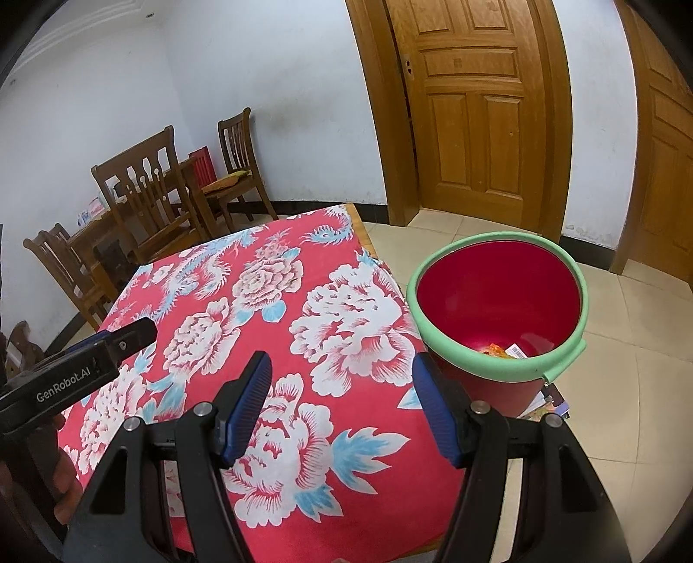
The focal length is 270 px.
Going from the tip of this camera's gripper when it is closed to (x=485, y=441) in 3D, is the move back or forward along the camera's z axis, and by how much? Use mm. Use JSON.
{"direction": "back", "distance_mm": 72}

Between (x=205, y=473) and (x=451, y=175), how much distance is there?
167.0 cm

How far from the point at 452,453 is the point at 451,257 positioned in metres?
0.366

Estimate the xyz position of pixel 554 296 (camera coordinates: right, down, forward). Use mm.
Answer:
(320, 14, 314)

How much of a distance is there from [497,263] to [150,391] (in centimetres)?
53.5

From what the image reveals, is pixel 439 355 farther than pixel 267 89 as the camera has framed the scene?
No

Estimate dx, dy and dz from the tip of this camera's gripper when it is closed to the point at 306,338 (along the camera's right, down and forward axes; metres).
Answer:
(-0.040, 0.016, 0.140)

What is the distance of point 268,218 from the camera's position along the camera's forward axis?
82.29 inches

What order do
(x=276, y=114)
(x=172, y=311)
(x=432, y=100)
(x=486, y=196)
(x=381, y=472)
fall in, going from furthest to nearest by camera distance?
(x=276, y=114) → (x=486, y=196) → (x=432, y=100) → (x=172, y=311) → (x=381, y=472)

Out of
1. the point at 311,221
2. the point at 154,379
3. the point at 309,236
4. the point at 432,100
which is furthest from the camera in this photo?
the point at 432,100

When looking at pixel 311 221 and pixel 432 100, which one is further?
pixel 432 100

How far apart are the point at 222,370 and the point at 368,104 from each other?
4.569 ft

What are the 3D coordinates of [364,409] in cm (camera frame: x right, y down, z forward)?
(1.6, 9.8, 19.7)

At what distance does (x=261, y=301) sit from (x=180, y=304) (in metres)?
0.164

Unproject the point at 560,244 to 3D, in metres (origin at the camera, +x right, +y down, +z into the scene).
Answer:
(1.088, -0.216, 1.001)

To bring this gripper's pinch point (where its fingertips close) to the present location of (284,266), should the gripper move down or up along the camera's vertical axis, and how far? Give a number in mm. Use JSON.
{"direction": "up", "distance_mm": 67}

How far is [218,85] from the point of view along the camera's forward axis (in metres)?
1.531

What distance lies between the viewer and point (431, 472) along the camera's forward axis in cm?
14.5

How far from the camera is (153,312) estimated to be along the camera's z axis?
0.374 metres

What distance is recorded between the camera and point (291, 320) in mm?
294

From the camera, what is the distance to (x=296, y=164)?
168.9 centimetres

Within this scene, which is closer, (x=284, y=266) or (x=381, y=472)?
(x=381, y=472)

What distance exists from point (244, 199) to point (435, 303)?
2107 mm

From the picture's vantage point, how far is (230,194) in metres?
1.589

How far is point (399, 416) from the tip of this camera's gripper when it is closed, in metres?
0.094

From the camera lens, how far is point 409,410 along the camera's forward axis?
18.7 centimetres

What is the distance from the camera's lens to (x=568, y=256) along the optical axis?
268 millimetres
